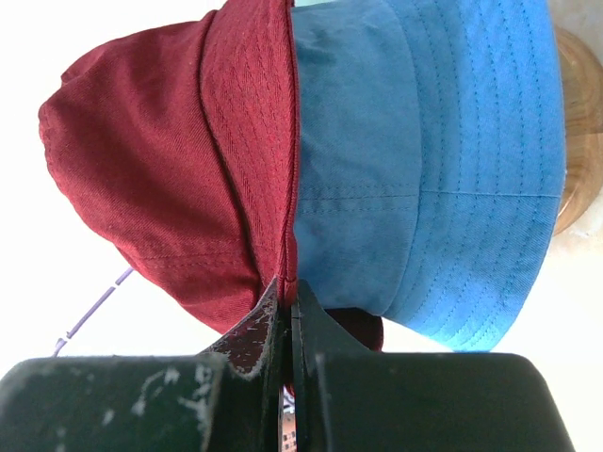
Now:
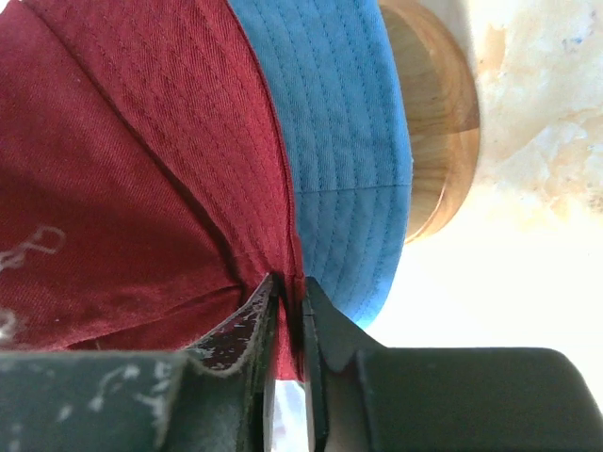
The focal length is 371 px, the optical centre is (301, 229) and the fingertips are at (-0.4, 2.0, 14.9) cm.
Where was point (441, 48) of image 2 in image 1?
[582, 60]
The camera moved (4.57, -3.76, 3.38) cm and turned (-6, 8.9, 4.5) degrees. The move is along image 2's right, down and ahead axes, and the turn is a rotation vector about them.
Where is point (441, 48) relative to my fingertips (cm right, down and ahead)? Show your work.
Match in image 1: (582, 60)
Lens distortion: small
Corrected for the turn = (582, 60) rotated by (6, -8.9, -4.5) degrees = (498, 11)
Parallax in x = 498 − 441 = 57 px
Pixels from centre = 498 − 301 = 197 px
Depth = (focal length × move right − pixels from centre × move ahead) ÷ parallax = (371 × 4.57 − 197 × 3.38) ÷ 57 = (1695.47 − 665.86) ÷ 57 = 1029.61 ÷ 57 = 18.1 cm
Right of the camera = (x − centre x) × depth ÷ focal length = (441 − 301) × 18.1 ÷ 371 = 6.8 cm
Down from the camera = (y − centre y) × depth ÷ focal length = (48 − 229) × 18.1 ÷ 371 = -8.8 cm
Offset = (right, down, depth) − fingertips = (6.8, -8.8, 18.1) − (-0.4, 2.0, 14.9) = (7.2, -10.8, 3.2) cm
Between the fingers? no
